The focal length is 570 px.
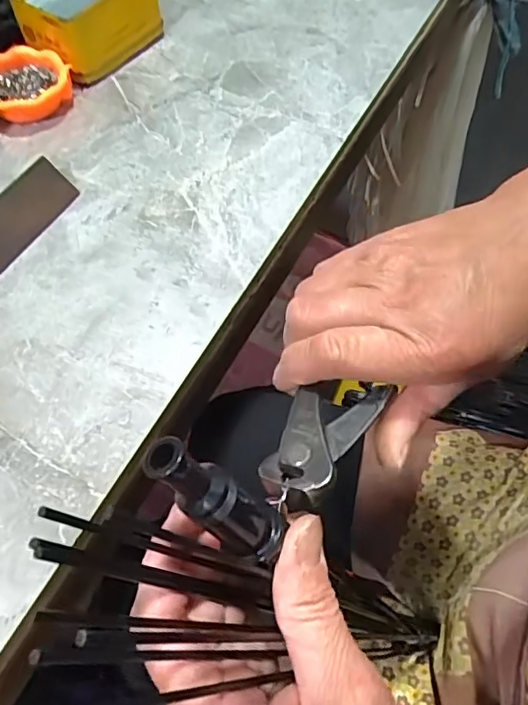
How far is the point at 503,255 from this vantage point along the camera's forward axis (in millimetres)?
233

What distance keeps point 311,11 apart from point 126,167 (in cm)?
28.8

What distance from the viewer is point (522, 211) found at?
24.6 centimetres

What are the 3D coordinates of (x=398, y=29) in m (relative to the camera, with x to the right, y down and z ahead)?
(0.133, -0.321, 0.562)

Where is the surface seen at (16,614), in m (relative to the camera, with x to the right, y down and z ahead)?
(-0.124, 0.131, 0.285)

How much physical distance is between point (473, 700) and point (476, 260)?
0.940 ft

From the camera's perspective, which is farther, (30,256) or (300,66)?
(300,66)

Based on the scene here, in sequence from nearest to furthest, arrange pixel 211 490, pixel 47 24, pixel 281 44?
pixel 211 490, pixel 47 24, pixel 281 44

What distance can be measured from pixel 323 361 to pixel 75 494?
0.173 meters

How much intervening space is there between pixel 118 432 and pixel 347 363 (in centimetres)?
16.8

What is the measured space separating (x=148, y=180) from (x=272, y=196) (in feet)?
0.328

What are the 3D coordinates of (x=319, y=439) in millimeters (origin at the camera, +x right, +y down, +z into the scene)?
(22, 34, 223)

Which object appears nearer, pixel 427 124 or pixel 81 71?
pixel 81 71

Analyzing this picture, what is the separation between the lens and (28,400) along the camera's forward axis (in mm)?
348

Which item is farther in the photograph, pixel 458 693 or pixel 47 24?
pixel 47 24

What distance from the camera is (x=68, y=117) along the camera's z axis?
1.633 ft

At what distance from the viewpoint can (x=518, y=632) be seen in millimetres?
346

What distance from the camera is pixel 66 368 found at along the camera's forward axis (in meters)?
0.359

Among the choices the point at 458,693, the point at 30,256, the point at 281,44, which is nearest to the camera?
the point at 458,693

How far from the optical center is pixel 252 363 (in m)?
1.299

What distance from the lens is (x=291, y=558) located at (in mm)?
199

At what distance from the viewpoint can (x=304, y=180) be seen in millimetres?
446

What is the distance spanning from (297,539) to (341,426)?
0.053 meters
